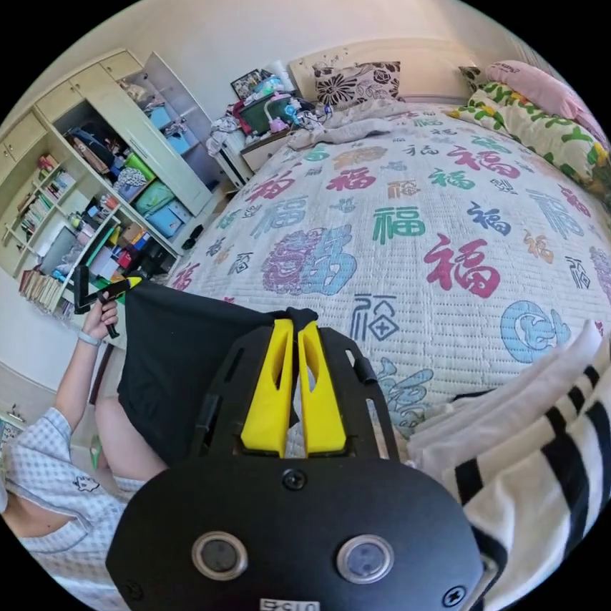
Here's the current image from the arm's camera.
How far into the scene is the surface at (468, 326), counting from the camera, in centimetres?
18.7 cm

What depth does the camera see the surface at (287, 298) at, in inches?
12.4 in

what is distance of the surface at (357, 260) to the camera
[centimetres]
30.2 cm

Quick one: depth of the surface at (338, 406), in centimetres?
6.6 cm

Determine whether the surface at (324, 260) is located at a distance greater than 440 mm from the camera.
no

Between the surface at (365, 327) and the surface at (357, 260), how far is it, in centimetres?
11.4 cm

